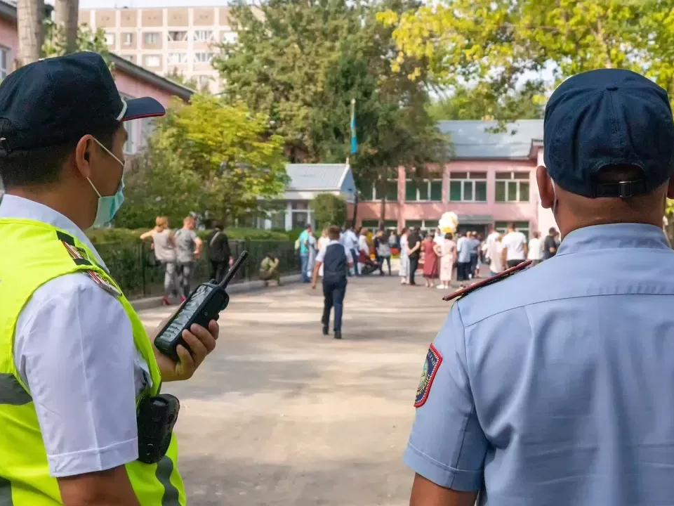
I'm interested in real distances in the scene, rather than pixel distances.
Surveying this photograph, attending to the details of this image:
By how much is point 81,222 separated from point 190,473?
480 cm

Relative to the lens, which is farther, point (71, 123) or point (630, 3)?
point (630, 3)

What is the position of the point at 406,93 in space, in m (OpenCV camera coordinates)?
(4.58, -10.43, 68.37)

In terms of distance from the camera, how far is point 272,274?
3048 centimetres

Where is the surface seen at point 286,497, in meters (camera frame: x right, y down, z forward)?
(-0.30, 1.44, 6.13)

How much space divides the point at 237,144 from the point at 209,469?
30427 mm

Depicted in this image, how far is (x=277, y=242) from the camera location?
1440 inches

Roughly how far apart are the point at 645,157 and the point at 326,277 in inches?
528

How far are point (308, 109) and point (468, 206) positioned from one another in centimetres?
1672

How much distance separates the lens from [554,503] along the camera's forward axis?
180 centimetres

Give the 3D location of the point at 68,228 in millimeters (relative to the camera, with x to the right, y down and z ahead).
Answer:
(-543, -49, 2099)

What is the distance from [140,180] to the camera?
28.6m

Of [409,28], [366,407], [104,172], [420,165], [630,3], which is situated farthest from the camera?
[420,165]

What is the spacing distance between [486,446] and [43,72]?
3.57 feet

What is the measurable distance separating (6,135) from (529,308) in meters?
1.06

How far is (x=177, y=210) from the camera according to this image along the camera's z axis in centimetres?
2925

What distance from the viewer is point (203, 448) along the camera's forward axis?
750cm

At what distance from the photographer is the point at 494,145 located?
7282 centimetres

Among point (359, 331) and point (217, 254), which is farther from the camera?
point (217, 254)

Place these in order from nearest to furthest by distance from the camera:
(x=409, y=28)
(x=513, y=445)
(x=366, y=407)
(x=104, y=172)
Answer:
1. (x=513, y=445)
2. (x=104, y=172)
3. (x=366, y=407)
4. (x=409, y=28)

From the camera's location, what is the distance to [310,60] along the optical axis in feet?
203

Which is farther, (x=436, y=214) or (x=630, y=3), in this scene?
(x=436, y=214)

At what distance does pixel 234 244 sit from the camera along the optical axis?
3016 centimetres
